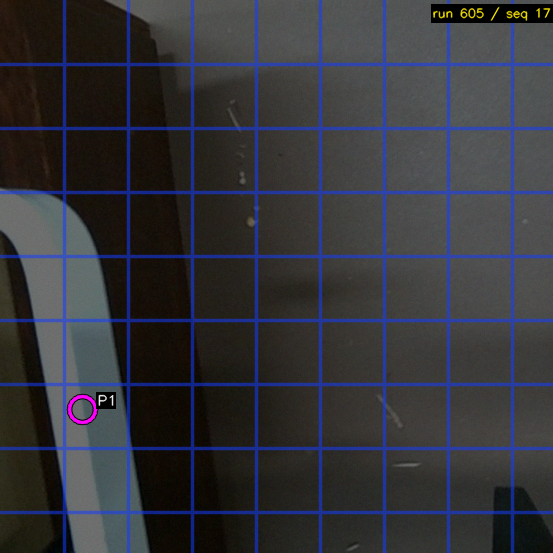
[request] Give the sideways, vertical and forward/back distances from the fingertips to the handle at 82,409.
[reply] left 3.9 cm; up 4.1 cm; back 4.9 cm
